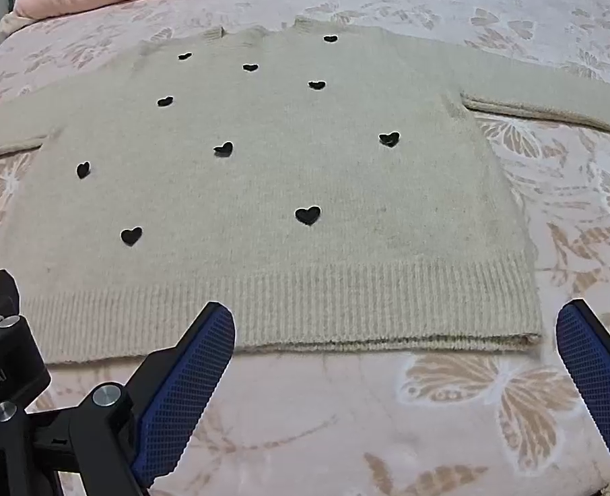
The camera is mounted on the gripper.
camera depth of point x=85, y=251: 0.333 meters
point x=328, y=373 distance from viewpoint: 0.263 meters
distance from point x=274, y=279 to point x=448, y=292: 0.126 meters
